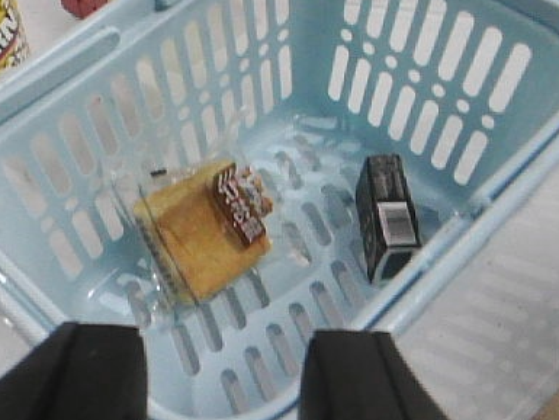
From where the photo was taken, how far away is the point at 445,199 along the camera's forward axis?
0.524m

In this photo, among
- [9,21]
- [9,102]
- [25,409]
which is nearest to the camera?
[25,409]

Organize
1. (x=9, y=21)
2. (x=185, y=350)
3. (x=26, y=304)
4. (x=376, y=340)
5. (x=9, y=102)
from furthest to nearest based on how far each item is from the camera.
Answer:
(x=9, y=21) → (x=185, y=350) → (x=9, y=102) → (x=26, y=304) → (x=376, y=340)

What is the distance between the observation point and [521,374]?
1.547ft

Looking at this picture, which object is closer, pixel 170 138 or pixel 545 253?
pixel 170 138

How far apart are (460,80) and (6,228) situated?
0.285m

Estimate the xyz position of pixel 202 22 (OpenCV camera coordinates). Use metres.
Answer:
(-0.046, -0.111, 0.422)

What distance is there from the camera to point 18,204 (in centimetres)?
38.3

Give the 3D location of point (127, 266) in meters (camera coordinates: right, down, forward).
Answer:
(-0.108, 0.040, 0.497)

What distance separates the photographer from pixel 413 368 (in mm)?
471

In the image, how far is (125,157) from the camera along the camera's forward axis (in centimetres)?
43.9

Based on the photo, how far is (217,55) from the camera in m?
0.455

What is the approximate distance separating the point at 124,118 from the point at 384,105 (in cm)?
20.8

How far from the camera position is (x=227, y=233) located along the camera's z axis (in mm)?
455

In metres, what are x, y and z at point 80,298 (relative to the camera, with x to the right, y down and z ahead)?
(-0.136, 0.061, 0.478)

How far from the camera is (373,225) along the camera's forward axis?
463mm

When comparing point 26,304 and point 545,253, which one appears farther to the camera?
point 545,253

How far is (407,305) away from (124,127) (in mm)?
214

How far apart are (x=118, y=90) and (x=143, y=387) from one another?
12.63 inches

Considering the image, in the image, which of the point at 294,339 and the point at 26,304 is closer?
the point at 26,304

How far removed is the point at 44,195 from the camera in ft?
1.307

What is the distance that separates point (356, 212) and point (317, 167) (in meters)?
0.048

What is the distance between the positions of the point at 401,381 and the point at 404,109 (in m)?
0.450
